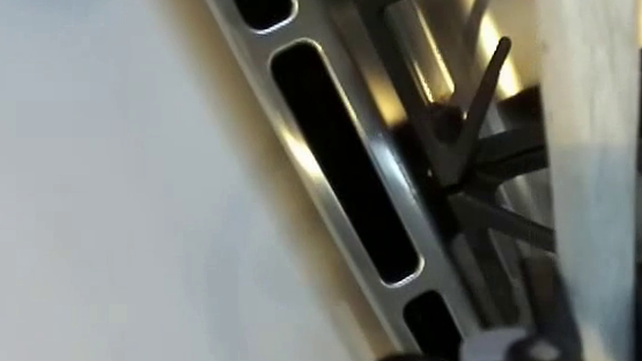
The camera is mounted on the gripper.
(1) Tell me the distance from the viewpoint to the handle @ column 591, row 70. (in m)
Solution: ~0.15 meters.
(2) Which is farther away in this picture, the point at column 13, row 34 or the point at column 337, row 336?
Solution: The point at column 337, row 336.
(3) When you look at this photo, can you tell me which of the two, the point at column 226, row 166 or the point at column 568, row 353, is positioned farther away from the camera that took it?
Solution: The point at column 226, row 166.
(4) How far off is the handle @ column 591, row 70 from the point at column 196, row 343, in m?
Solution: ~0.31 meters.
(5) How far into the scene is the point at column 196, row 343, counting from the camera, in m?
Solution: ~0.42 meters.
